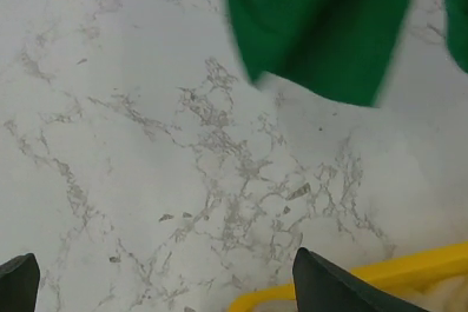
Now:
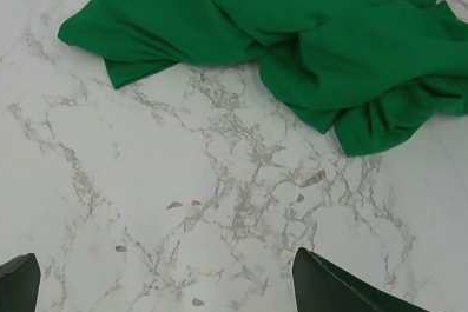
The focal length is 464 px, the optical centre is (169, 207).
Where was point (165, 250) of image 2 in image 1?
[157, 260]
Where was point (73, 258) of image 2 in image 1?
[68, 269]
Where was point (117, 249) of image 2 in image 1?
[111, 259]
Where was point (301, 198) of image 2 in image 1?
[287, 210]
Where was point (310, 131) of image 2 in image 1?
[295, 146]
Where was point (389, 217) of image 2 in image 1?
[370, 227]
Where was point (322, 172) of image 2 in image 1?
[307, 185]
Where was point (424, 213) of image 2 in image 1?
[403, 224]
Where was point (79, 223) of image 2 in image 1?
[73, 235]
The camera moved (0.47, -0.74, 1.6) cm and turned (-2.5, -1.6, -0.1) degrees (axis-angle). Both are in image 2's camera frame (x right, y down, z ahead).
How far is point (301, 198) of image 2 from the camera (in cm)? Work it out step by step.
In image 1: (287, 210)
Lens distortion: small
With the camera's turn undone = (287, 210) rotated by (2.5, 1.6, 0.1) degrees = (301, 190)
Disparity in y = 190 - 198 = -8 px, too small to triangulate
Estimated depth: about 40.2 cm
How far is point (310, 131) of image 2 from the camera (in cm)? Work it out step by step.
In image 1: (295, 146)
Lens distortion: small
With the camera's turn undone = (295, 146) rotated by (2.5, 1.6, 0.1) degrees = (310, 125)
Disparity in y = 125 - 131 = -6 px, too small to triangulate
Estimated depth: about 42.3 cm
